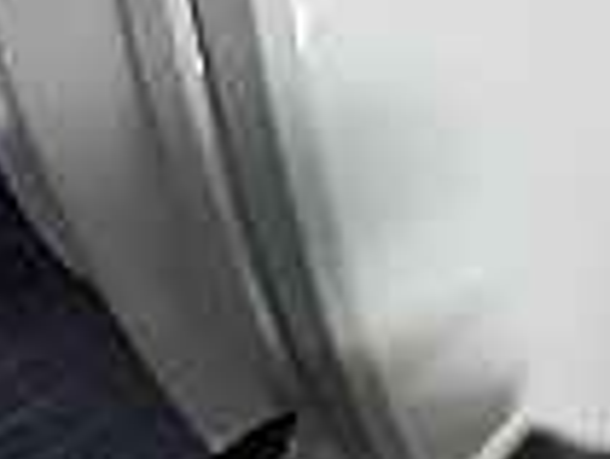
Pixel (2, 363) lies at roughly 48.5 centimetres from the camera.
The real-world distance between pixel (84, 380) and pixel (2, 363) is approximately 7.4 centimetres.
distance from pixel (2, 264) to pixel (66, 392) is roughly 13.6 centimetres
